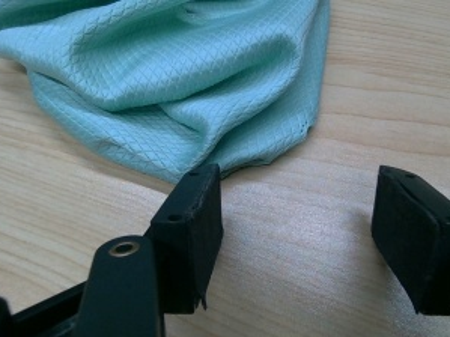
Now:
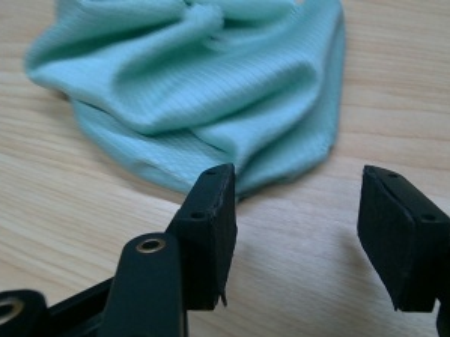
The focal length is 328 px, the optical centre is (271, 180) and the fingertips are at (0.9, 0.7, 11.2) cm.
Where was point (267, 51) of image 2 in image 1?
[244, 23]
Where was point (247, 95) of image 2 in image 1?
[221, 70]
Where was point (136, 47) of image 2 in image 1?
[98, 13]
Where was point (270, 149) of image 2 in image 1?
[244, 128]
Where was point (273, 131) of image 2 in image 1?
[248, 109]
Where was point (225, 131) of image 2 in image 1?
[196, 108]
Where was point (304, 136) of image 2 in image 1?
[282, 115]
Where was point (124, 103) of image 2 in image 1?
[85, 75]
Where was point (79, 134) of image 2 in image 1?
[37, 110]
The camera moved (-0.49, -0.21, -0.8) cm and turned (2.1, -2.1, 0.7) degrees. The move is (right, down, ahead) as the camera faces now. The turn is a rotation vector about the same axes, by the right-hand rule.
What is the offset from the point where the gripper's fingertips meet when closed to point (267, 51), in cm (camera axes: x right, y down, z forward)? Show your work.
In image 1: (244, 23)
Lens distortion: small
With the camera's turn undone = (244, 23) rotated by (-2.1, 2.1, -0.7) degrees = (255, 38)
Shift in y = 38 - 51 = -13 px
Pixels from centre = 38 - 180 = -142 px
Depth = (focal length · move down - pixels from centre · move ahead) / shift = (328 · (-0.21) - (-142) · (-0.8)) / (-13) = (-68.88 - 113.6) / (-13) = -182.48 / (-13) = 14.0 cm
Right of the camera = (x - centre x) · depth / focal length = (267 - 271) · 14.0 / 328 = -0.2 cm
Down from the camera = (y - centre y) · depth / focal length = (51 - 180) · 14.0 / 328 = -5.5 cm
Offset = (right, down, depth) - fingertips = (-0.2, -5.5, 14.0) - (0.9, 0.7, 11.2) = (-1.1, -6.2, 2.8) cm
If I closed now, would that point be between the fingertips? no
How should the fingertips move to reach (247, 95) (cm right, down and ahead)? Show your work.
In image 1: (221, 70)
Lens distortion: small
With the camera's turn undone = (221, 70) rotated by (-2.1, 2.1, -0.7) degrees = (232, 84)
Shift in x = 232 - 247 = -15 px
Pixels from centre = 232 - 271 = -39 px
Depth = (focal length · move right - pixels from centre · move ahead) / shift = (328 · (-0.49) - (-39) · (-0.8)) / (-15) = (-160.72 - 31.2) / (-15) = -191.92 / (-15) = 12.8 cm
Right of the camera = (x - centre x) · depth / focal length = (247 - 271) · 12.8 / 328 = -0.9 cm
Down from the camera = (y - centre y) · depth / focal length = (95 - 180) · 12.8 / 328 = -3.3 cm
Offset = (right, down, depth) - fingertips = (-0.9, -3.3, 12.8) - (0.9, 0.7, 11.2) = (-1.8, -4.0, 1.6) cm
If I closed now, would that point be between the fingertips? no
